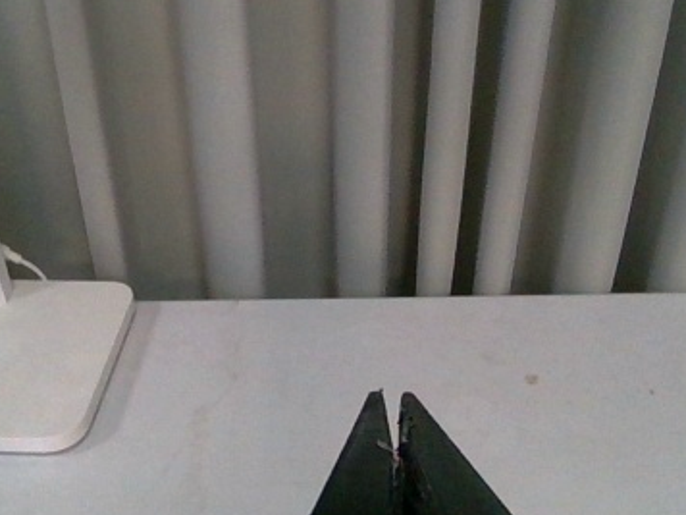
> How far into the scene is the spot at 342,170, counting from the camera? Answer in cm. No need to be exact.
57 cm
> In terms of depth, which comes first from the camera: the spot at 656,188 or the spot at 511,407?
the spot at 511,407
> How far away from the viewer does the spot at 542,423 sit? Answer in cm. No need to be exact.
48 cm
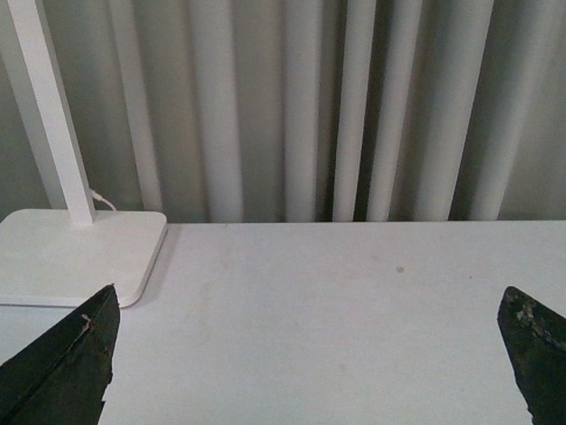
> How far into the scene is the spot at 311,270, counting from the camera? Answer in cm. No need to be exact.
53 cm
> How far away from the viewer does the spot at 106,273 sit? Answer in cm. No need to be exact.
48 cm
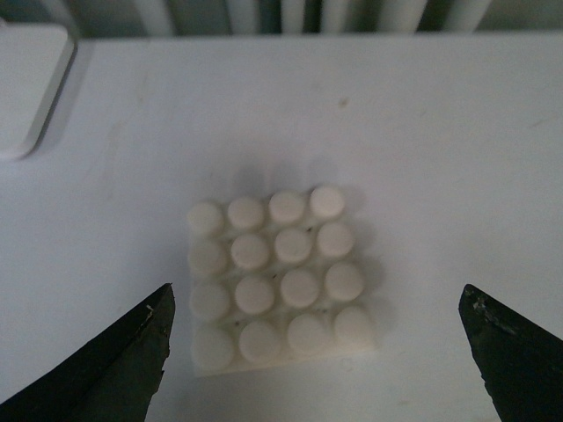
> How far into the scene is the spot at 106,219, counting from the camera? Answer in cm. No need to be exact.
28 cm
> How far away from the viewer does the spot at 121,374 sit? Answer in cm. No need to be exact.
7 cm
